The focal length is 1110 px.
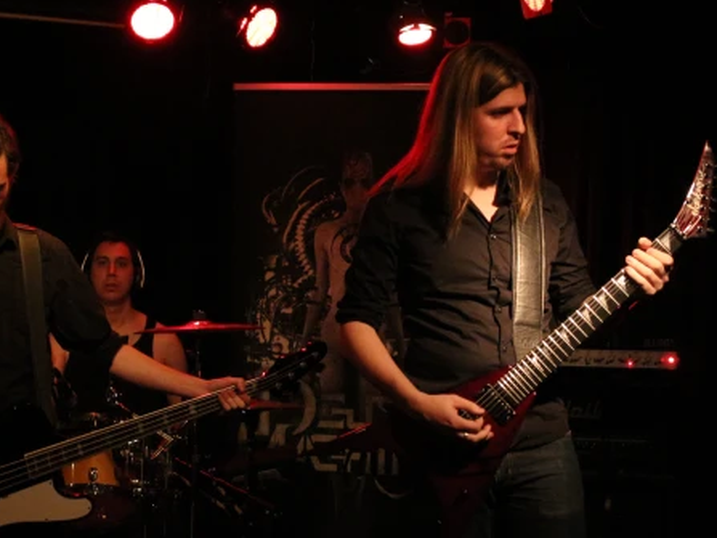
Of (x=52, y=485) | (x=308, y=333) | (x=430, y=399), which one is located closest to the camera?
(x=430, y=399)

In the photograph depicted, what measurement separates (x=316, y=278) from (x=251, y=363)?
635 millimetres

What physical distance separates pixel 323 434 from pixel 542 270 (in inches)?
132

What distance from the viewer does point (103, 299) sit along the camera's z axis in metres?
6.47

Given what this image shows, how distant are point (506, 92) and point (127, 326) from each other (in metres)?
3.85

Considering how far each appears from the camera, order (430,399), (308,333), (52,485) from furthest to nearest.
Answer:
(308,333) > (52,485) > (430,399)

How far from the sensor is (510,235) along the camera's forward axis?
318 centimetres

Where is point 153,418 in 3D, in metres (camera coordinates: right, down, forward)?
(-0.72, 0.52, 3.95)

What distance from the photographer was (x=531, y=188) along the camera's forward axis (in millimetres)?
3246

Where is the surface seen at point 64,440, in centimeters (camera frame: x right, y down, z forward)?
(-95, 55, 365)

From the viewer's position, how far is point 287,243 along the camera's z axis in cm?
647

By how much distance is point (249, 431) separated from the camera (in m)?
5.62

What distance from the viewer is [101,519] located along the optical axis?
4.93 m

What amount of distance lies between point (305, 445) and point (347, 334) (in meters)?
3.19

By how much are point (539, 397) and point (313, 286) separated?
3.46 metres

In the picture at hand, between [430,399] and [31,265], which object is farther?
[31,265]

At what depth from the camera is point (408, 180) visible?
3.27 meters

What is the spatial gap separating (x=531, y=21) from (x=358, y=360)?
11.3 feet

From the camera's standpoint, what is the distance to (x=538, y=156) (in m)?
3.32

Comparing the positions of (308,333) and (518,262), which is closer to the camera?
(518,262)

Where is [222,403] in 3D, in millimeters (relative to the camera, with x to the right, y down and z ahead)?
(-478, 474, 3947)

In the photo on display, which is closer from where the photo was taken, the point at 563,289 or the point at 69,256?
the point at 563,289

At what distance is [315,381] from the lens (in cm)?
632
